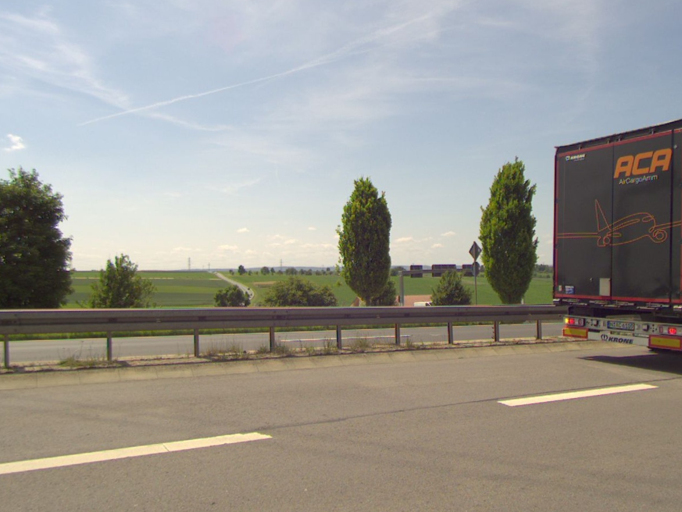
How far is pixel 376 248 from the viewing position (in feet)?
99.8

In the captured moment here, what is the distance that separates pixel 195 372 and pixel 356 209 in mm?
22979

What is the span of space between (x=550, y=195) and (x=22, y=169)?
35.4 meters

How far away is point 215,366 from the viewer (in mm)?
8415

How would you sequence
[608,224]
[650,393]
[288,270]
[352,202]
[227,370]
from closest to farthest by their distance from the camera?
[650,393], [227,370], [608,224], [352,202], [288,270]

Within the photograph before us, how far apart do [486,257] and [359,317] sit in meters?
26.5

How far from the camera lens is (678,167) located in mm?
9313

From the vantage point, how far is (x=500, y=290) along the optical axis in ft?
119

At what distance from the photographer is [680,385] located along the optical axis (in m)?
8.04

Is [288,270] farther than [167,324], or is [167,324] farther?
[288,270]

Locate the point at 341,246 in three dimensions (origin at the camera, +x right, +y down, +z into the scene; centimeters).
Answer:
(-1, -45, 3117)

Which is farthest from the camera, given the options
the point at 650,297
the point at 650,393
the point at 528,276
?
the point at 528,276

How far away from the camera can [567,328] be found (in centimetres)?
1121

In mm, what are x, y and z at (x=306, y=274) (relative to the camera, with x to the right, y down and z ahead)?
(-3042, 1582, 49105)

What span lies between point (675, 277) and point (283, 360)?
6.43m

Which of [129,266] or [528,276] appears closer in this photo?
[528,276]

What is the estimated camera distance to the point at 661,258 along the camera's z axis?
9397 mm

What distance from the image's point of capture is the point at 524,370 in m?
8.91

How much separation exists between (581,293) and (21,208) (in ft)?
116

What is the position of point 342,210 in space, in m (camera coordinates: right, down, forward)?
(0.04, -2.34, 31.21)

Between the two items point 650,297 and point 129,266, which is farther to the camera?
point 129,266

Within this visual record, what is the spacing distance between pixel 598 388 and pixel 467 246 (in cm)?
1802

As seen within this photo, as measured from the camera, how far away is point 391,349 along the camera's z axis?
1010cm
